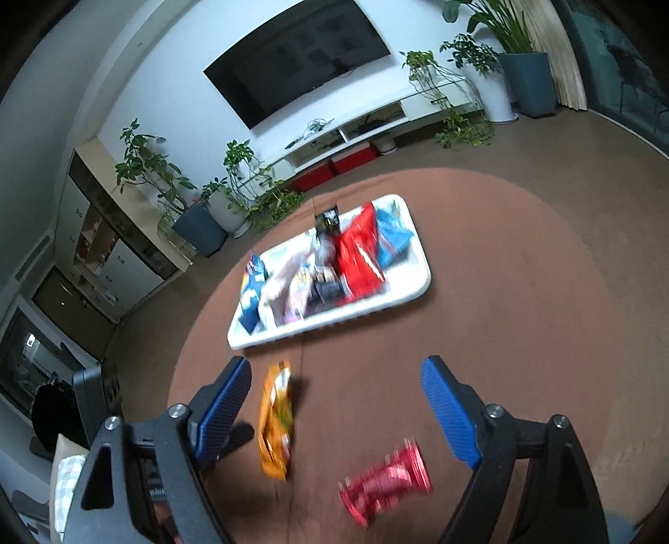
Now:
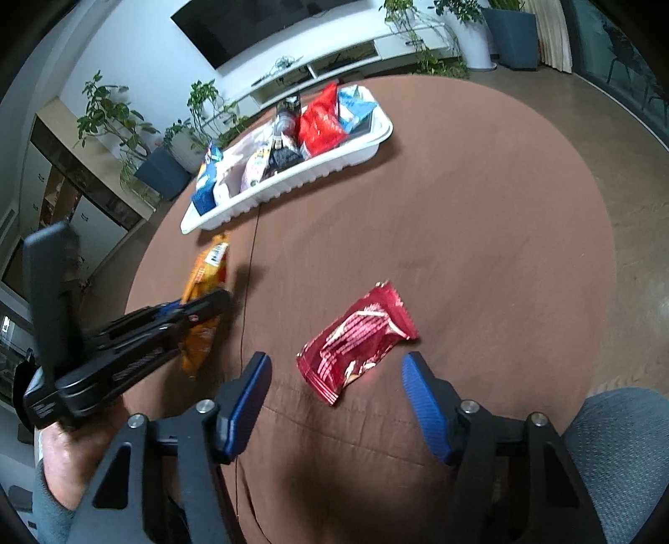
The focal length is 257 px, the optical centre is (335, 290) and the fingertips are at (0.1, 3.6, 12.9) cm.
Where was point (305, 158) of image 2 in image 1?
[346, 296]
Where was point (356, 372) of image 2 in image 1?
[384, 507]
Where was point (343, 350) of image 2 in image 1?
[375, 495]
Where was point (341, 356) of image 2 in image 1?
[373, 498]
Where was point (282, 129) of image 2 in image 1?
[324, 259]
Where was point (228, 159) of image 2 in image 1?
[272, 285]
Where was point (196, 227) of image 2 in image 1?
[244, 344]
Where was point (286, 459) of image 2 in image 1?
out of view
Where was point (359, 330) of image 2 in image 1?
[388, 485]
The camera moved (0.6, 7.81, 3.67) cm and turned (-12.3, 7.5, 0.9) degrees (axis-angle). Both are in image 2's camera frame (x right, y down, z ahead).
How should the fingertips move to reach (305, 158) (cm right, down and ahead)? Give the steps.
In image 1: (346, 296)
Lens distortion: too large to triangulate
Estimated depth ≈ 23.6 cm
Right of the camera ≈ -3.1 cm
Down from the camera ≈ -13.4 cm
From the fingertips = (right, down, depth) - fingertips = (-3.1, -13.4, 23.6) - (0.1, 3.6, 12.9) = (-3.2, -17.0, 10.7) cm
Between the fingers? no
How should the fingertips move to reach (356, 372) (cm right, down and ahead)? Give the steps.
In image 1: (384, 507)
Lens distortion: too large to triangulate
Estimated depth ≈ 12.6 cm
Right of the camera ≈ 1.1 cm
Down from the camera ≈ 4.2 cm
From the fingertips = (right, down, depth) - fingertips = (1.1, 4.2, 12.6) - (0.1, 3.6, 12.9) = (1.0, 0.6, -0.3) cm
Between the fingers? yes
